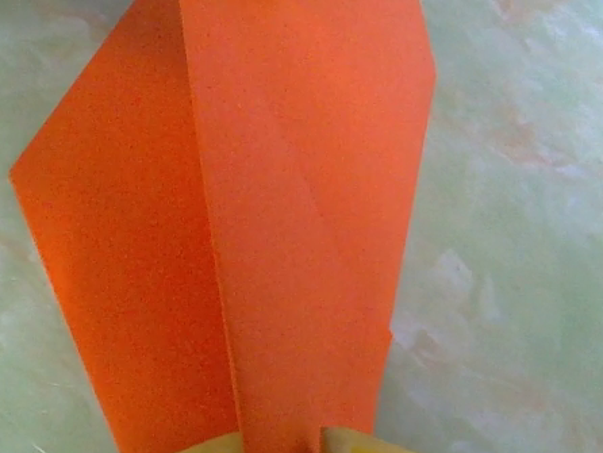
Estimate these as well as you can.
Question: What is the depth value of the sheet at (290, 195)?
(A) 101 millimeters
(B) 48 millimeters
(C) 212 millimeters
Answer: (A) 101 millimeters

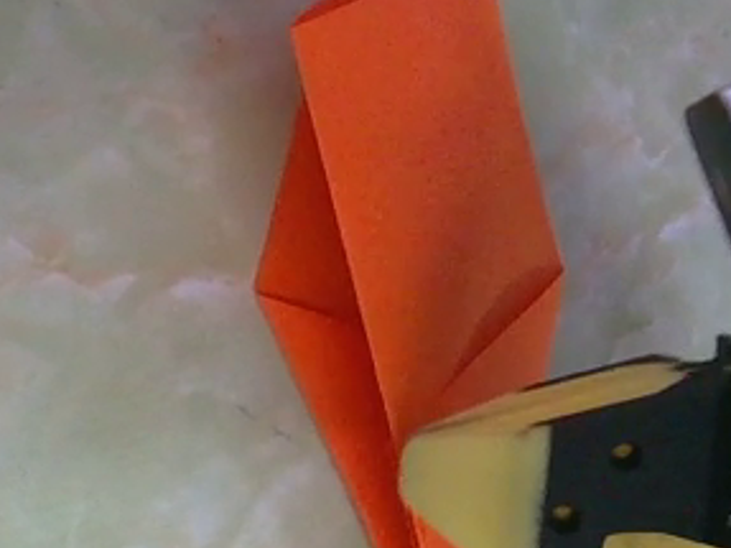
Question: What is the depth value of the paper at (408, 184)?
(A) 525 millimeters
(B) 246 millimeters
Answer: (B) 246 millimeters

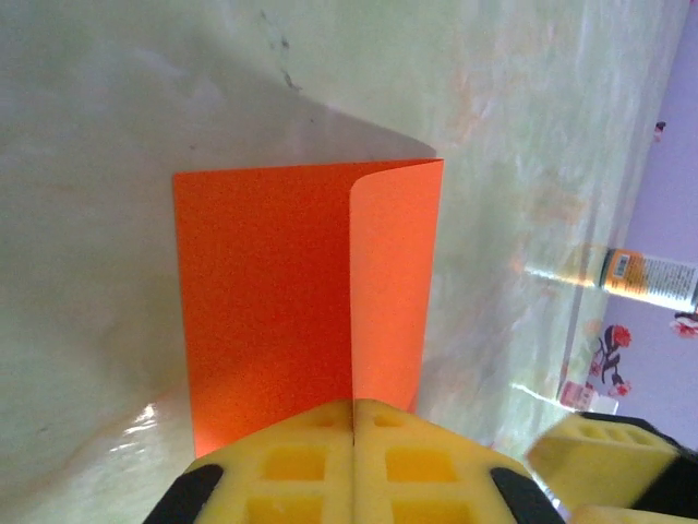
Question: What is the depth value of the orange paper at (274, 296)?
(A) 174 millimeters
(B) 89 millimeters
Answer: (B) 89 millimeters

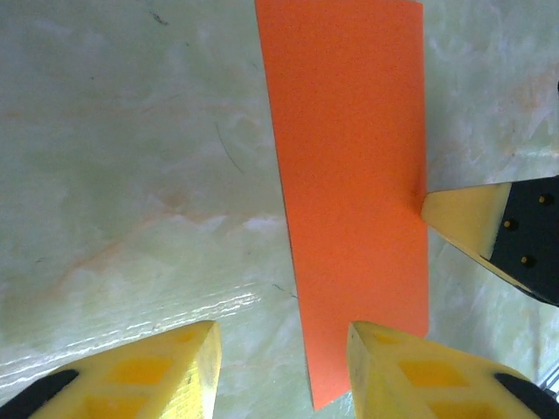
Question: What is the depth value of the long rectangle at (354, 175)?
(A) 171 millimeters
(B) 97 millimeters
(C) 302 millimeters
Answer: (A) 171 millimeters

